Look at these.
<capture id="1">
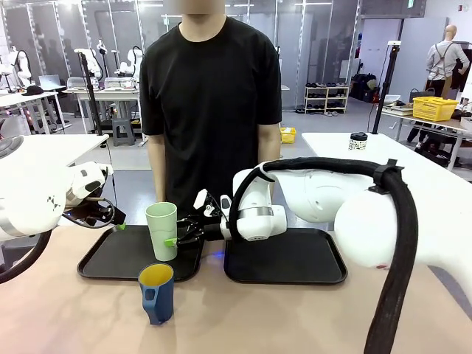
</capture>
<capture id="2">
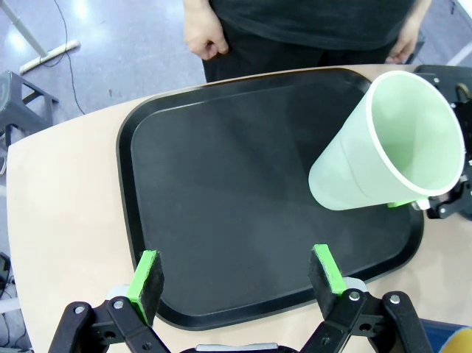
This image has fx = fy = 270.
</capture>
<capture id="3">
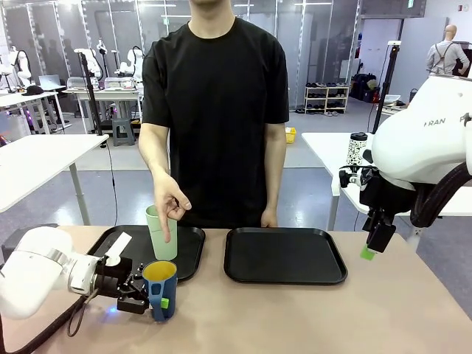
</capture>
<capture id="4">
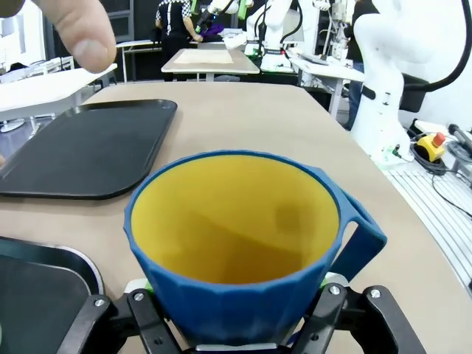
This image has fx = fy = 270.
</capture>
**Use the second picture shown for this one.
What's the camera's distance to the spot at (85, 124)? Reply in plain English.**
The spot at (85, 124) sits about 301 mm away.

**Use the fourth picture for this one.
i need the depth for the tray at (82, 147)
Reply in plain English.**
That's 372 mm.

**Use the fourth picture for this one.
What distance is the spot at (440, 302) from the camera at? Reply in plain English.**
It's 174 mm away.

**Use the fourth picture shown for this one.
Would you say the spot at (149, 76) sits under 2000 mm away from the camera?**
No.

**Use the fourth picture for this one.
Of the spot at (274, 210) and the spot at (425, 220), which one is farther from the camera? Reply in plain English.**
The spot at (425, 220) is the more distant one.

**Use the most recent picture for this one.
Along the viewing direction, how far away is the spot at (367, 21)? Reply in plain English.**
Approximately 538 mm.

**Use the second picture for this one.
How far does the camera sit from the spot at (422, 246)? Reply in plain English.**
Estimated at 285 mm.

